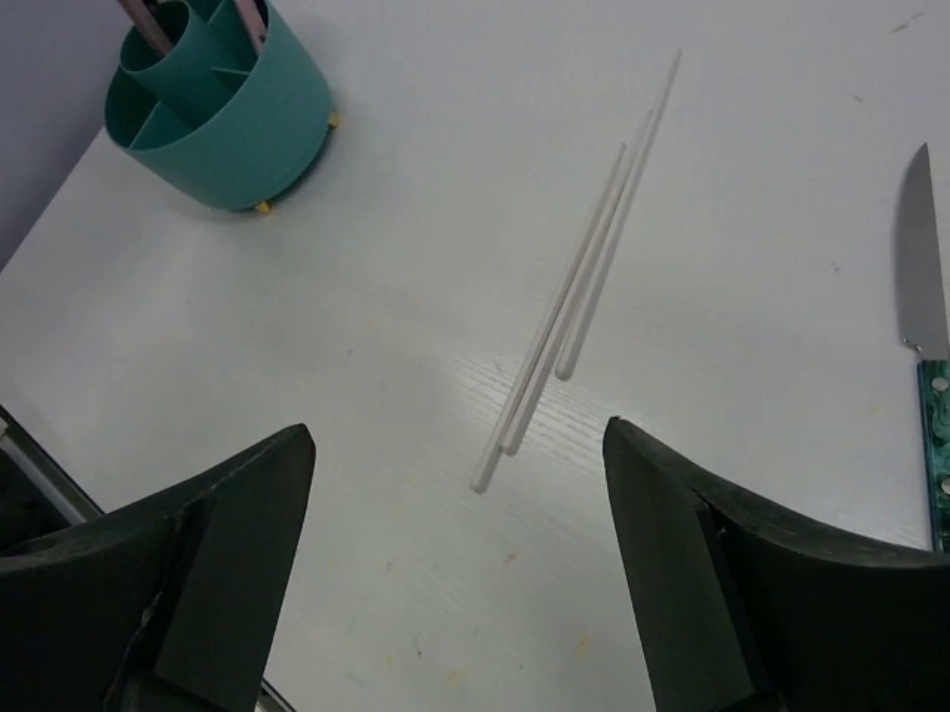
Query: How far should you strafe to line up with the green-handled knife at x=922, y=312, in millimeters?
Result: About 218 millimeters to the right, I think.
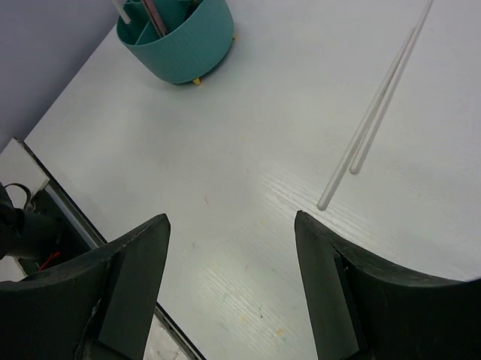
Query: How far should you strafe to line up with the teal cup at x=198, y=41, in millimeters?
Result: About 48 millimeters to the left, I think.
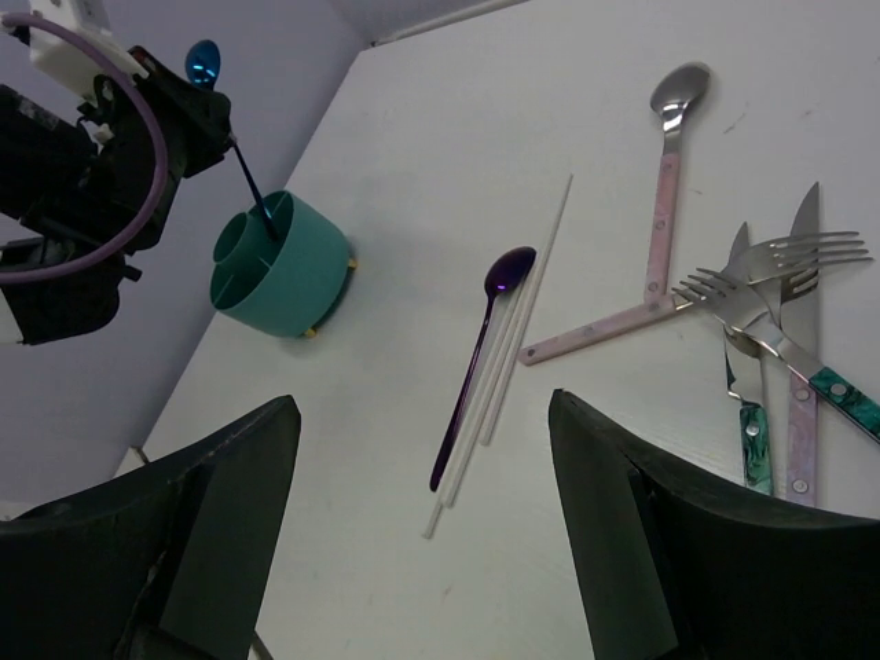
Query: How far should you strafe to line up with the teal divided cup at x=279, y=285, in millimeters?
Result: About 152 millimeters to the left, I think.
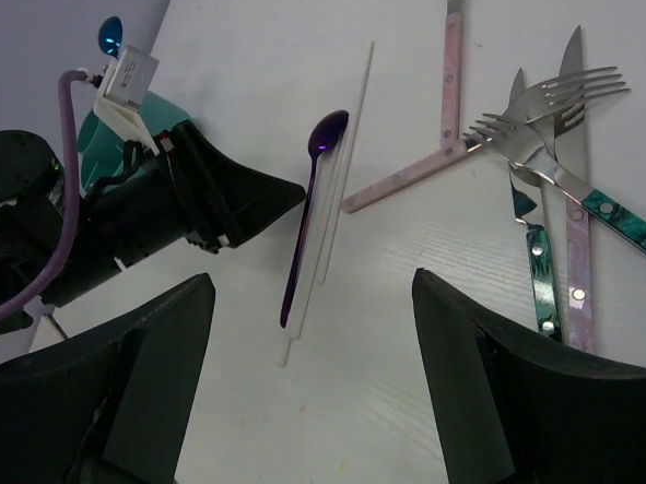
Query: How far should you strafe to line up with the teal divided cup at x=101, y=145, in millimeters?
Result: About 255 millimeters to the left, I think.
